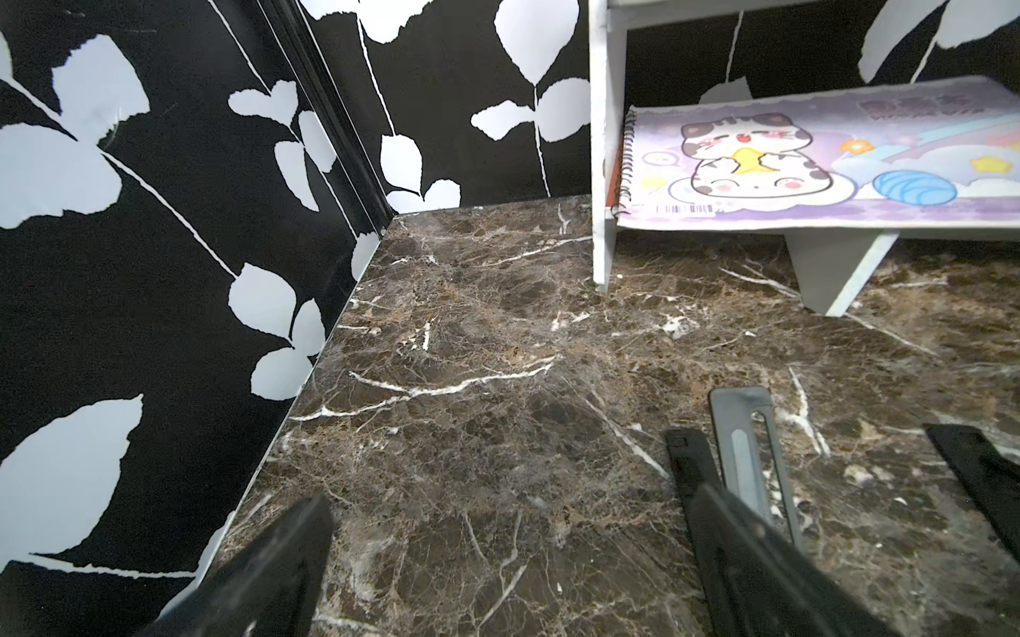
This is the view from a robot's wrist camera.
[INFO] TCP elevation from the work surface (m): 0.195
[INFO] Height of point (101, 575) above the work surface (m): 0.031
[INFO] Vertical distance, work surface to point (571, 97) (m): 0.117
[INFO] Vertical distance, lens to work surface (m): 0.297
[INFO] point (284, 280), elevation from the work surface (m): 0.048
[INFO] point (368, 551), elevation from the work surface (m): 0.000
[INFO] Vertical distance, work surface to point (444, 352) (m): 0.000
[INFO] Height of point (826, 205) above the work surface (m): 0.129
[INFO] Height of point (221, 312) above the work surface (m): 0.083
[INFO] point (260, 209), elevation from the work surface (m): 0.125
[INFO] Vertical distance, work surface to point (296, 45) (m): 0.237
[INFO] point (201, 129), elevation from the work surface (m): 0.215
